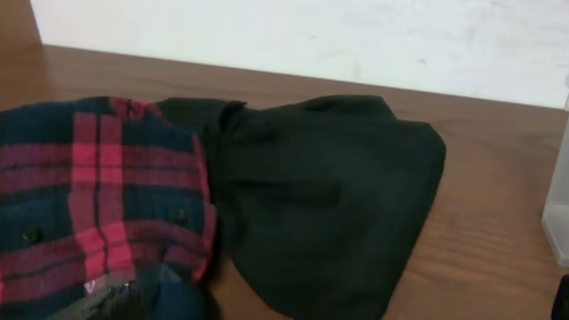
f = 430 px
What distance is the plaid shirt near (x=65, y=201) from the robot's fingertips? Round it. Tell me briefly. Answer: The distance separating the plaid shirt near (x=65, y=201) from the fingertips is 9 inches.
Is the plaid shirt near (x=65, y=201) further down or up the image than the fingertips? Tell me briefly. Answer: The plaid shirt near (x=65, y=201) is further up in the image.
